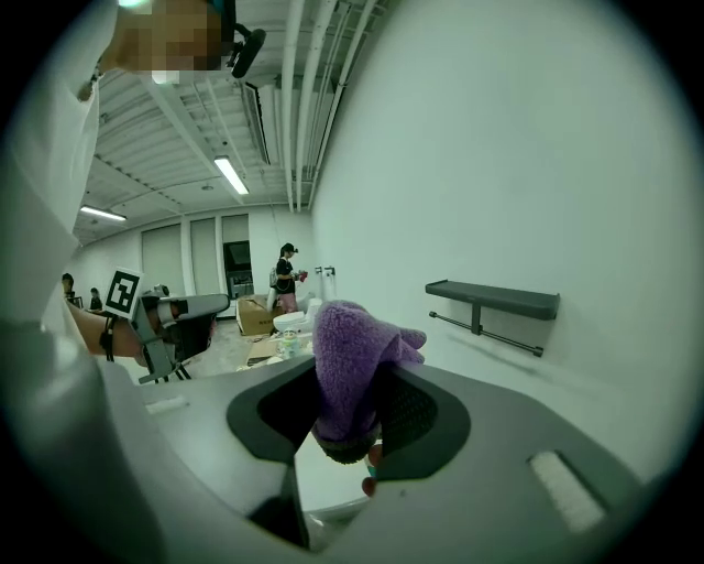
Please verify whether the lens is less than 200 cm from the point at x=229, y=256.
nope

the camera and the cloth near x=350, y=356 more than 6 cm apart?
yep

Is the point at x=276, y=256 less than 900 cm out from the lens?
yep

